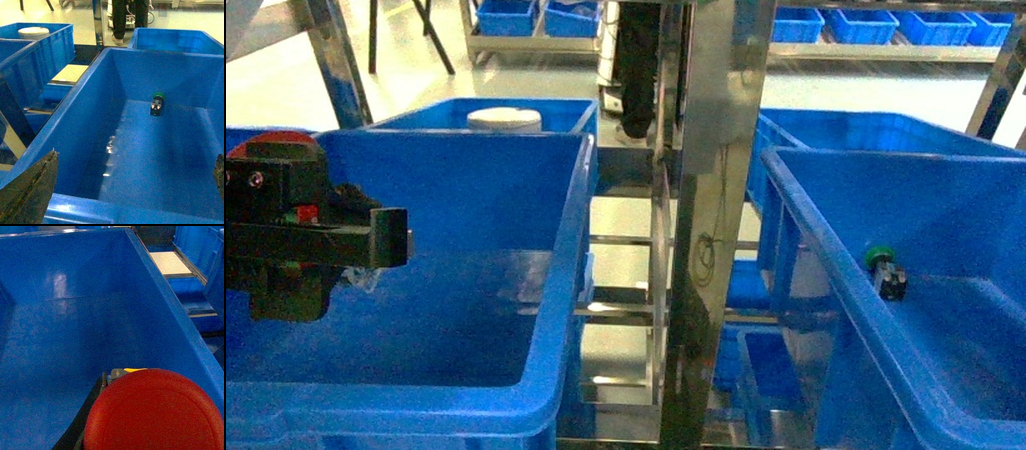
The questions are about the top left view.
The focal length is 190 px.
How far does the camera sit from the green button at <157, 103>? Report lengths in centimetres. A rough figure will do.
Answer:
Maybe 56 cm.
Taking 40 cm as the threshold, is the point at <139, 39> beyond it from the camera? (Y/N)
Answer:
Y.
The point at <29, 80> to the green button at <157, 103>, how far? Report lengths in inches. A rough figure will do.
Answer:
~16 in
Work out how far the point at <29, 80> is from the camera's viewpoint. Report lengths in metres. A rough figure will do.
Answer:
It's roughly 0.59 m from the lens.
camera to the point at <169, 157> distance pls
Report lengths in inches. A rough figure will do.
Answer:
17 in.
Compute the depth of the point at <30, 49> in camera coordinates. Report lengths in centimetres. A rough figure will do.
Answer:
Somewhere near 57 cm.
